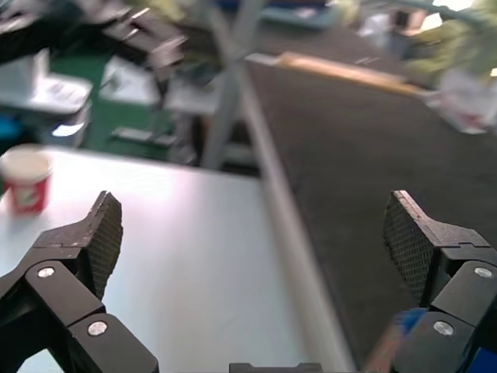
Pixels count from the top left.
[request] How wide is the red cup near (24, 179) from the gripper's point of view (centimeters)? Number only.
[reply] 9.4
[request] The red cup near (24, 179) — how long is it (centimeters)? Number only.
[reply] 14.0
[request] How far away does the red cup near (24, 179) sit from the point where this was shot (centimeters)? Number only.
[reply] 75.2
